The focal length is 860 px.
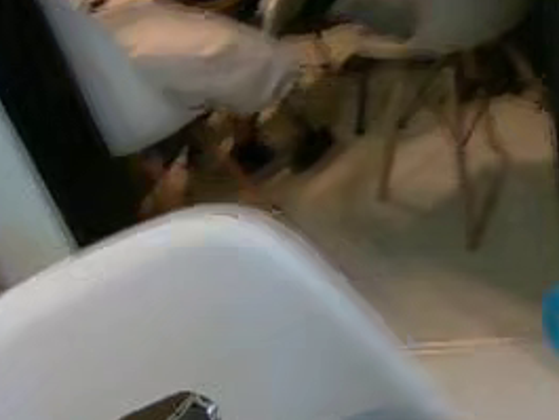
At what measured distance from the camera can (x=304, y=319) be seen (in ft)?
1.749

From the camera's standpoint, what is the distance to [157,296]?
0.511m

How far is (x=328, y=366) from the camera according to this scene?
53.8 centimetres

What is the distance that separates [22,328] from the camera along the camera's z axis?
19.49 inches

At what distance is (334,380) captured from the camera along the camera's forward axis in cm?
53.8
